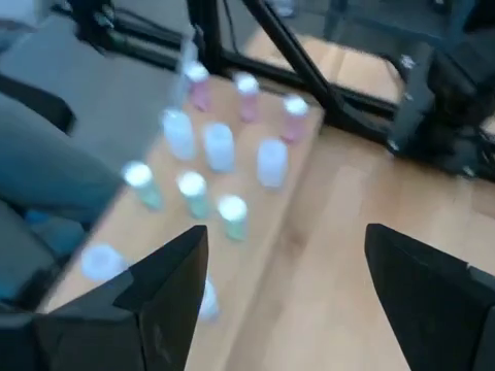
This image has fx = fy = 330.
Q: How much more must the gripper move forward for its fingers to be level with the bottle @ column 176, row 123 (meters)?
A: Close to 0.302 m.
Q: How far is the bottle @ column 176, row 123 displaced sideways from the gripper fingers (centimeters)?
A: 11.9 cm to the left or so.
